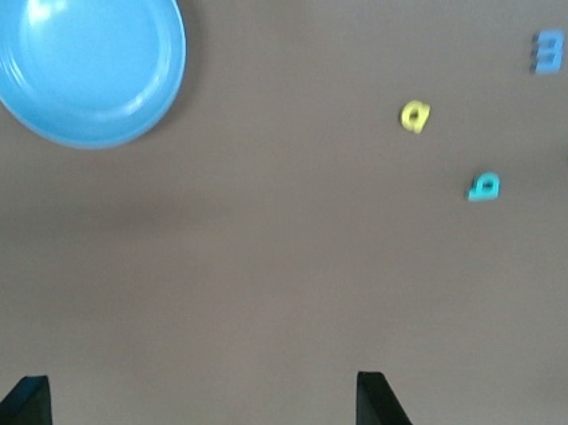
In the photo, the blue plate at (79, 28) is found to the left of the gripper.
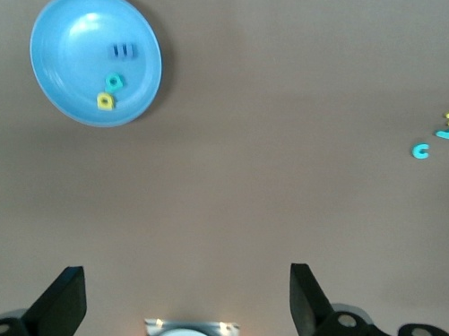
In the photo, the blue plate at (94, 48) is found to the left of the gripper.
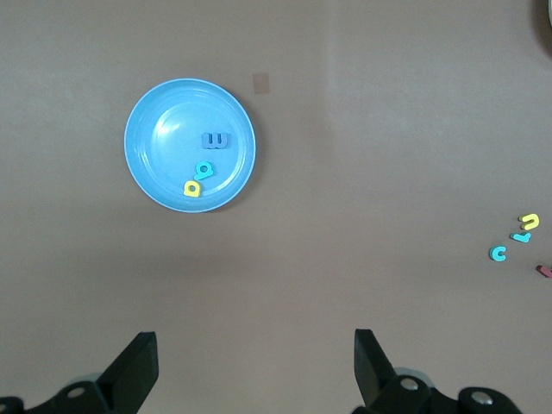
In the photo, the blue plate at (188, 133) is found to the left of the gripper.
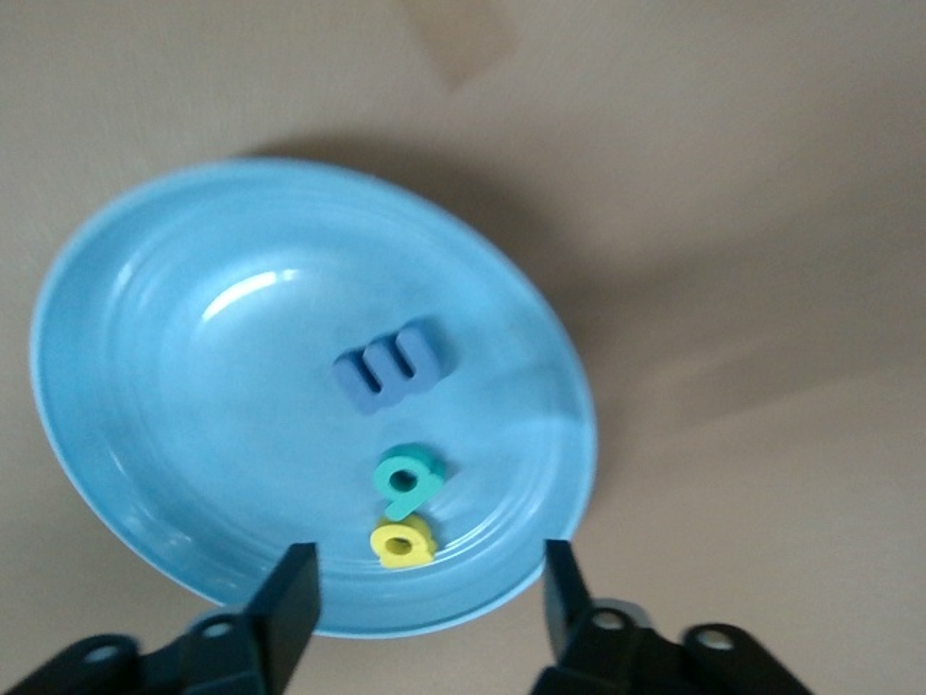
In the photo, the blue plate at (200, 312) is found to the left of the gripper.
